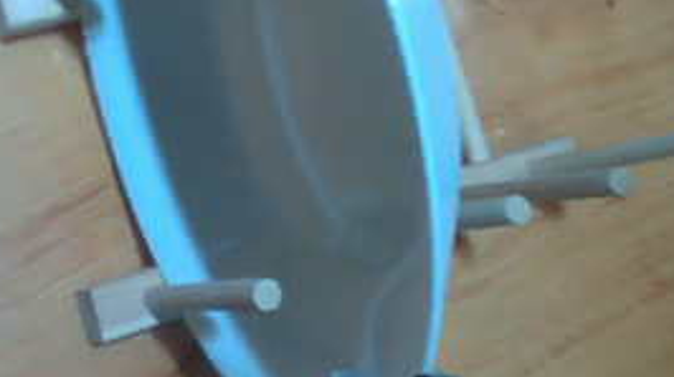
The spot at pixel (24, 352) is 0.000 m above the table.
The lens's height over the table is 0.391 m.
